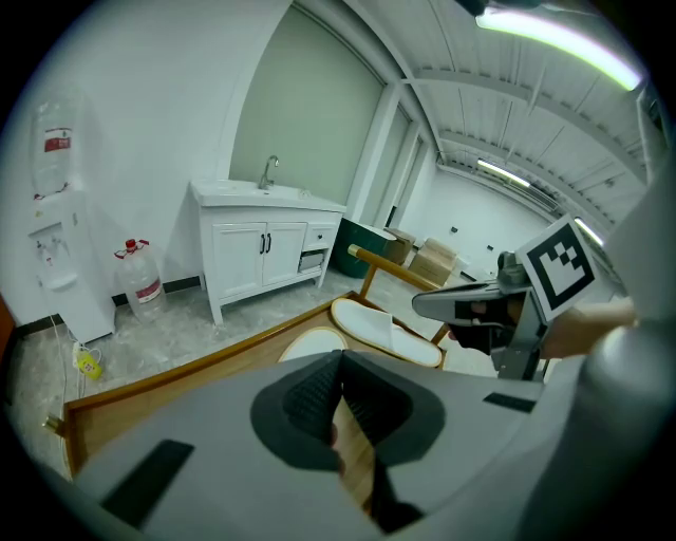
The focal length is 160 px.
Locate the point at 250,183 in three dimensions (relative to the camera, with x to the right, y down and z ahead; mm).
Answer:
(-637, -657, 999)

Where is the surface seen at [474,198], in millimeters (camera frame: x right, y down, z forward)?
(3574, -1937, 3156)

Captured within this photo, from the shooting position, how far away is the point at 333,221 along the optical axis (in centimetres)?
120.4

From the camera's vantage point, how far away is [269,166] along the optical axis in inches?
41.21

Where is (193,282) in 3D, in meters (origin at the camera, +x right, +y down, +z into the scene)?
(-1.149, 0.082, 1.020)

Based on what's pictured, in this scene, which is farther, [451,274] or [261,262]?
[451,274]

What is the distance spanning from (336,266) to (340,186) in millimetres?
1025

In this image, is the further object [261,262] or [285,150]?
[285,150]

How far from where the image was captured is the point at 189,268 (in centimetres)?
95.3

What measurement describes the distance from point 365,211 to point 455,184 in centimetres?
309.3

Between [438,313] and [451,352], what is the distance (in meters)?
1.557

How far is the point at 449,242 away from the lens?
3.849m

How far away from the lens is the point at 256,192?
88.6 cm

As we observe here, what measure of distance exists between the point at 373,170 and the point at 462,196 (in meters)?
3.224

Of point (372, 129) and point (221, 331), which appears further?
point (372, 129)

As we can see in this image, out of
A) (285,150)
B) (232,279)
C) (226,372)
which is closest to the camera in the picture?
(226,372)

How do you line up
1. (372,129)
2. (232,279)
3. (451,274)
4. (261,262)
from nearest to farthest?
(232,279) → (261,262) → (372,129) → (451,274)

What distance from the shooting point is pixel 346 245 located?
67.13 inches

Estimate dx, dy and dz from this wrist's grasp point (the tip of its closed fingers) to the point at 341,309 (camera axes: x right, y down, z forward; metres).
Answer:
(0.002, 0.033, 0.256)

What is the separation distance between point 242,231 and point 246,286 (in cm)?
36.6

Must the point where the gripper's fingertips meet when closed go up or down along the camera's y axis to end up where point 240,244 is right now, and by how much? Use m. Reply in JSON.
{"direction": "up", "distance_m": 0.201}

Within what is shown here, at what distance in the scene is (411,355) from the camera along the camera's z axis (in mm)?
298

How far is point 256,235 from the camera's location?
0.804 metres

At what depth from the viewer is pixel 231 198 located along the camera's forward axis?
23.00 inches

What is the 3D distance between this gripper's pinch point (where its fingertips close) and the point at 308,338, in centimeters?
18.5

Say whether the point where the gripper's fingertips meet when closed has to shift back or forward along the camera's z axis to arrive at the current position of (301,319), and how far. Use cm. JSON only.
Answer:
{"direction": "forward", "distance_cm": 20.2}

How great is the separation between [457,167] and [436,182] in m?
0.742
